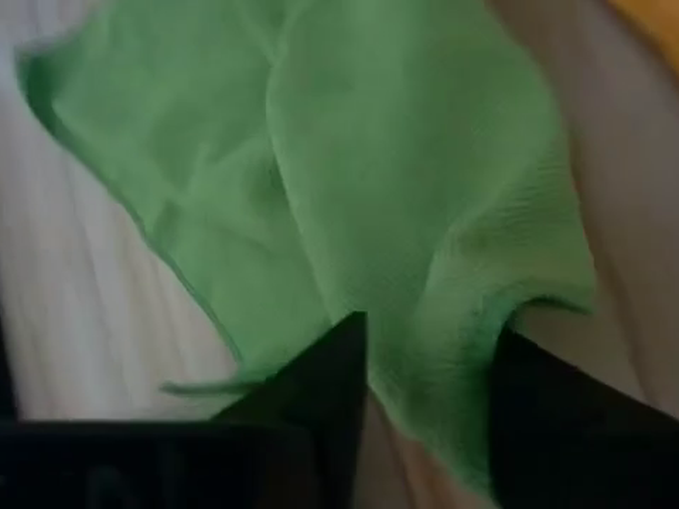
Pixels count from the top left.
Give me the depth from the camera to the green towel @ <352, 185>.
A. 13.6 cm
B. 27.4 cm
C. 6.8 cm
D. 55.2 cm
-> A
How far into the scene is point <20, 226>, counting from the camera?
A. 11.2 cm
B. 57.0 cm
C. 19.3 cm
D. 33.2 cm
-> D
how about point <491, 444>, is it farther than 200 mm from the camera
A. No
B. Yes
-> A
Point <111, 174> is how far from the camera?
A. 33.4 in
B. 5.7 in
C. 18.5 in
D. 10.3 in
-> D
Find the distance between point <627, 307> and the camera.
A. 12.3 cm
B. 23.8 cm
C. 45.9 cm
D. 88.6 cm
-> A
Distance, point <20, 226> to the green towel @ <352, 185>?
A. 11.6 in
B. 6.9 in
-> A
